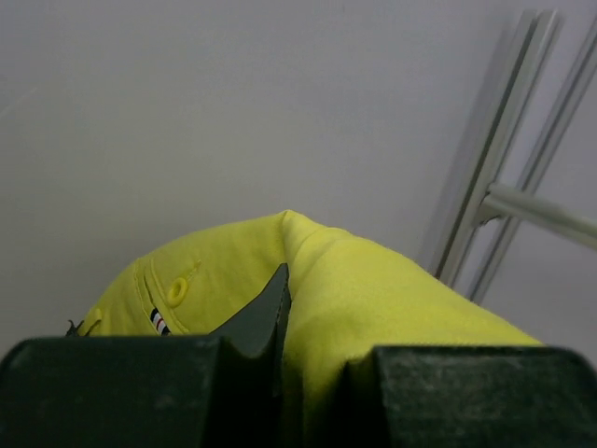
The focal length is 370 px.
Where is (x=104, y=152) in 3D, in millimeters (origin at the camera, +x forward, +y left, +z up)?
(245, 135, 49)

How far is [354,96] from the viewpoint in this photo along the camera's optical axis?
1.189 ft

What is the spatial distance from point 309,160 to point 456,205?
0.300 metres

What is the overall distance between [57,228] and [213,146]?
125 mm

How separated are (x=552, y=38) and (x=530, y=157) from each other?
22.2cm

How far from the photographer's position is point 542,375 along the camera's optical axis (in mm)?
31

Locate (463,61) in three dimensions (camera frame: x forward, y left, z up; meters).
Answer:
(0.445, -0.197, 0.201)

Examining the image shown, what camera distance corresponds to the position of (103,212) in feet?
0.864

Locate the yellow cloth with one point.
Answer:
(373,299)

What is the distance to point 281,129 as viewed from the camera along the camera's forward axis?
1.067 feet

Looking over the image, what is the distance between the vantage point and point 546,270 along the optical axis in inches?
29.01

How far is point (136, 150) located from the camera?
258mm

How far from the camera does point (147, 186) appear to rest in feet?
0.901

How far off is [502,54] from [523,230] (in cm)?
41.6

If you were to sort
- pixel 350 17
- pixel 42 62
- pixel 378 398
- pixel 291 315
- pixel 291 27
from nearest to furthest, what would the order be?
1. pixel 378 398
2. pixel 291 315
3. pixel 42 62
4. pixel 291 27
5. pixel 350 17

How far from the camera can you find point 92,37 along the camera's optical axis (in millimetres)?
213

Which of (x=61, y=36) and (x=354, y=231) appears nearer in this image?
(x=61, y=36)

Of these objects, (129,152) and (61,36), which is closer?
(61,36)
